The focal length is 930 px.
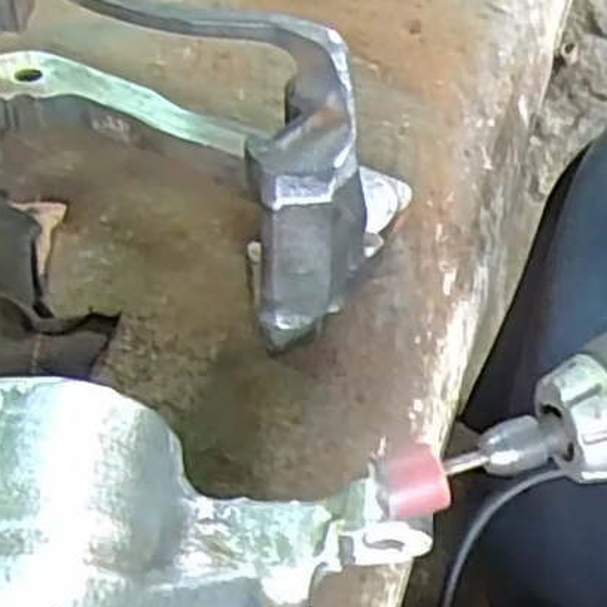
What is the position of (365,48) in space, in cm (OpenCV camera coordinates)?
(2.6, -10.7, 39.1)

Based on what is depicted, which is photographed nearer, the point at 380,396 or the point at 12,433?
the point at 12,433

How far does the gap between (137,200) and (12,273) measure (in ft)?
0.180

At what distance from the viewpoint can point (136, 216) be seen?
0.339m

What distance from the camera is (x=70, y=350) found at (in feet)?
0.984

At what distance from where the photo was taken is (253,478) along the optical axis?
0.270m

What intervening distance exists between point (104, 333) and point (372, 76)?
0.157m

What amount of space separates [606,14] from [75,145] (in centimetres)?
57.1

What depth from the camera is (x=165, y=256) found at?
32.6cm

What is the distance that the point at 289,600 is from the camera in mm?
207

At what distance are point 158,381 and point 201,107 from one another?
13.4cm

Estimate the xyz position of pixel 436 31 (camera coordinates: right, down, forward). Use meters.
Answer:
(0.056, -0.115, 0.393)

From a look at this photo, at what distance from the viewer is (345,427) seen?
28.0cm

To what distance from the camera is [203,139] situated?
338 mm

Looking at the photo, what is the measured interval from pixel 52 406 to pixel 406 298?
0.485 feet

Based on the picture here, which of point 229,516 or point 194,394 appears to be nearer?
point 229,516

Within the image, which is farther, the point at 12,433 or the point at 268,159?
the point at 268,159

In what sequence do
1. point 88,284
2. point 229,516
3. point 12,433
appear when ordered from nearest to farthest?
point 12,433 < point 229,516 < point 88,284

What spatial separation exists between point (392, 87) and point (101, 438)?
22.4 cm

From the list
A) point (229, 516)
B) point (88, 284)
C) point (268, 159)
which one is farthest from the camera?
point (88, 284)

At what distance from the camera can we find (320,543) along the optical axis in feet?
0.692

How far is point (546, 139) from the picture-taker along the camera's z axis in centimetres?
69.4

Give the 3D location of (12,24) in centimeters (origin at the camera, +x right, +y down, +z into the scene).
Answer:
(-10.5, -10.1, 33.9)
